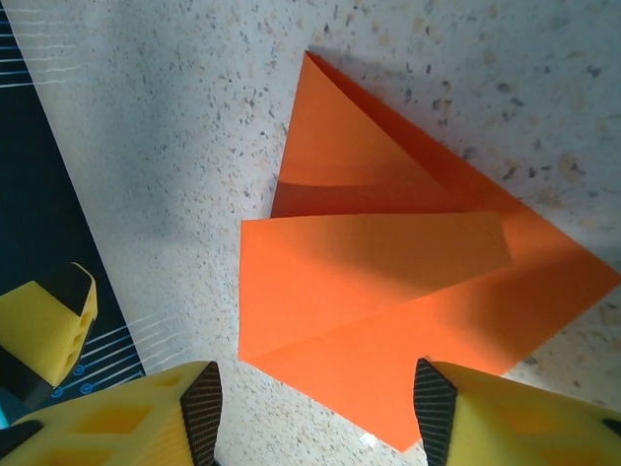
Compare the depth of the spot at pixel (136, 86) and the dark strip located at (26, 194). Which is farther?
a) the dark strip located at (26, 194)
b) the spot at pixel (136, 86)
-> a) the dark strip located at (26, 194)
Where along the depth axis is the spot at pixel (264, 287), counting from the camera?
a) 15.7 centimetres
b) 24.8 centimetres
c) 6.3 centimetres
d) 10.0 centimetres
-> a) 15.7 centimetres
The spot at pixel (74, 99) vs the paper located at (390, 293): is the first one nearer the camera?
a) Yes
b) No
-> b) No
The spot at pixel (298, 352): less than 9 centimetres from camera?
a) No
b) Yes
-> a) No
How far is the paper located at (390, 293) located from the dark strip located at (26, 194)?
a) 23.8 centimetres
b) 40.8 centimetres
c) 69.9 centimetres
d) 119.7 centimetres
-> c) 69.9 centimetres
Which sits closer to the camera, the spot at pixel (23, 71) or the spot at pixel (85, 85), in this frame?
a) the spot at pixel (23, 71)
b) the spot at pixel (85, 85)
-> b) the spot at pixel (85, 85)
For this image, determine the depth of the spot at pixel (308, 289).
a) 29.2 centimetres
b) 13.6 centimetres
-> b) 13.6 centimetres
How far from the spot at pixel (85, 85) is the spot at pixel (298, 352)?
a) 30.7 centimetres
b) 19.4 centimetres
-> a) 30.7 centimetres
